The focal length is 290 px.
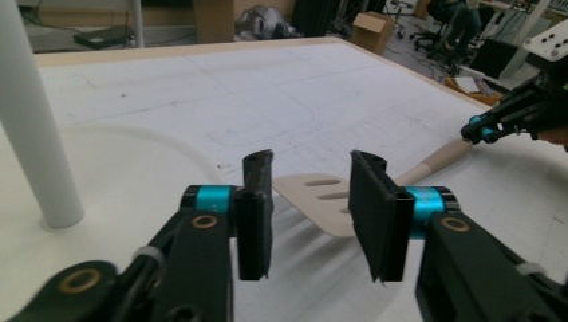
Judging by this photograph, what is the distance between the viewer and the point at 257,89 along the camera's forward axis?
0.398 meters

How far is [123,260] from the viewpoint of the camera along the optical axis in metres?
0.166

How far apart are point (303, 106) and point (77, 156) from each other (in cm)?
25.5

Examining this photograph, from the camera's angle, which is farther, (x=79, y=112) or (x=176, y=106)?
(x=176, y=106)

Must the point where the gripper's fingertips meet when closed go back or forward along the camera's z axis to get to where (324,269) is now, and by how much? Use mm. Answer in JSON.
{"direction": "forward", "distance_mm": 86}

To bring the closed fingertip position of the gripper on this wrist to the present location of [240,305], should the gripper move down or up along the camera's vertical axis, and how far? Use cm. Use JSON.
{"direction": "down", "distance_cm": 7.7}

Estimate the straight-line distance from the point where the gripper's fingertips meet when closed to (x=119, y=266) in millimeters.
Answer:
125

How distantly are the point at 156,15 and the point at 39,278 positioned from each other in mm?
2652

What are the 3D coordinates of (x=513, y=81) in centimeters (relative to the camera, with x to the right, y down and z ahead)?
(240.2, -83.6, 301.8)

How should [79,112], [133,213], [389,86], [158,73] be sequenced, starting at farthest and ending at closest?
1. [389,86]
2. [158,73]
3. [79,112]
4. [133,213]

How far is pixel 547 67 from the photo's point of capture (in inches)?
12.17

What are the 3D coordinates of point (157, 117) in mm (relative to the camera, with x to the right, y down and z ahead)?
(-131, -45, 300)

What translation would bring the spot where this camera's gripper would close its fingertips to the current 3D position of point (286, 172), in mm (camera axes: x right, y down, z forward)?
(-8, 3, 158)

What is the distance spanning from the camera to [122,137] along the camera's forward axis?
9.80 inches

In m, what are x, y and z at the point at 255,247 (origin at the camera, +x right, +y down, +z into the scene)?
(-0.008, 0.022, 0.076)

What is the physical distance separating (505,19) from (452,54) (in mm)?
602

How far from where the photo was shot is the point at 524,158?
39.4 cm

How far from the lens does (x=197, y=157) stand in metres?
0.248

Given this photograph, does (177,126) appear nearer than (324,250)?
No

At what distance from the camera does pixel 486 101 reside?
2.369 meters

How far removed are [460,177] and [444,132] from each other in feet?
0.350

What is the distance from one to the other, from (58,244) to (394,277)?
182 mm

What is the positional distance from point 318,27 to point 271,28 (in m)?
1.133

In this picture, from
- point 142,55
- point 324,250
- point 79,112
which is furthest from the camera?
point 142,55

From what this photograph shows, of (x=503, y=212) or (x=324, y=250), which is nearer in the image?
(x=324, y=250)

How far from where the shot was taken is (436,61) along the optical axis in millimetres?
3273

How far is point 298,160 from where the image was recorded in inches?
11.39
